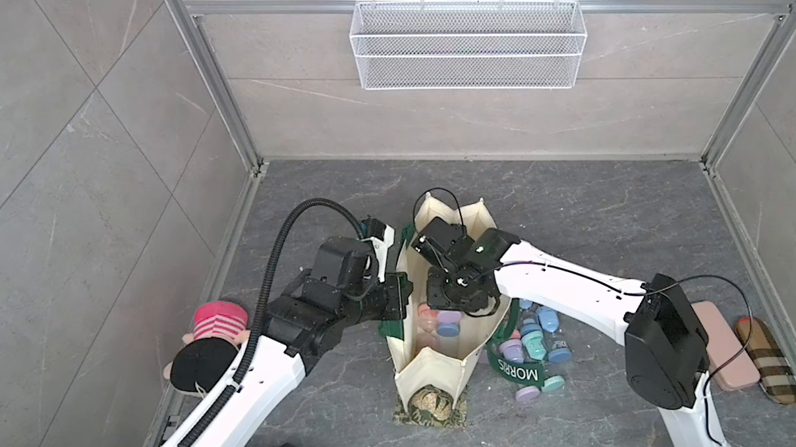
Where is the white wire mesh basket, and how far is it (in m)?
(424, 53), 0.899 m
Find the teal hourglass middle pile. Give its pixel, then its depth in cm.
(532, 339), 89.1 cm
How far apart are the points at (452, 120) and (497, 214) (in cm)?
25.9
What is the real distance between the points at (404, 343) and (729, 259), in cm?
75.8
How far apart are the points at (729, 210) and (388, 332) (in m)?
0.937
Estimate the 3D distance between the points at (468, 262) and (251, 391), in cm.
28.7
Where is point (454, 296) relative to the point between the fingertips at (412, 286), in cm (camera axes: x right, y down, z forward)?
7.1, 0.9, -3.8
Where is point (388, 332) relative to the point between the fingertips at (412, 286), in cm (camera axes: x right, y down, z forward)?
-2.7, 5.4, -7.7
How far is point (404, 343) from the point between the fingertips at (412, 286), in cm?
10.0
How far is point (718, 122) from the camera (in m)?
1.194
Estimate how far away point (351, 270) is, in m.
0.597
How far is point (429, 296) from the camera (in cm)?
78.1
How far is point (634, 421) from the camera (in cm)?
83.4
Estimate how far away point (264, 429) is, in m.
0.826
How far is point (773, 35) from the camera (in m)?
0.991
